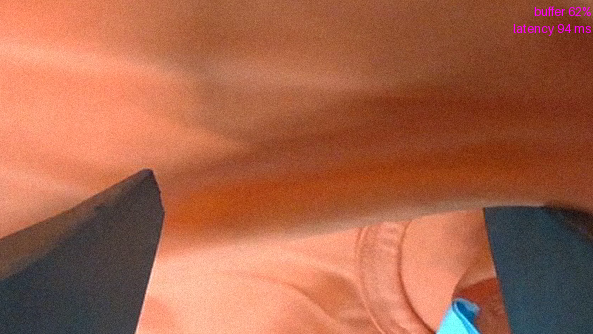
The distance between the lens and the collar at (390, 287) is 17.5 centimetres.
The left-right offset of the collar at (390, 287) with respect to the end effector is 2.1 centimetres right.
